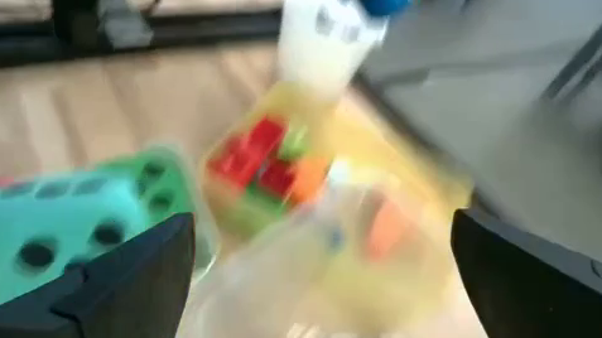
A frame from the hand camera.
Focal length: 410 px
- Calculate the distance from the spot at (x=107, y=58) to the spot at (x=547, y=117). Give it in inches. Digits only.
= 109.9
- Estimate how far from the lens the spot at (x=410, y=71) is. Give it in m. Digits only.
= 2.529
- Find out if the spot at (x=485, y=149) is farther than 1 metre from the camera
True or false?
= True
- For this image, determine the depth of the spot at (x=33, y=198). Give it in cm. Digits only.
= 20.8
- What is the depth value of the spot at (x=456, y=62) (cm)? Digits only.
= 277.8
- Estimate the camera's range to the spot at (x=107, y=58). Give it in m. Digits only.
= 0.533
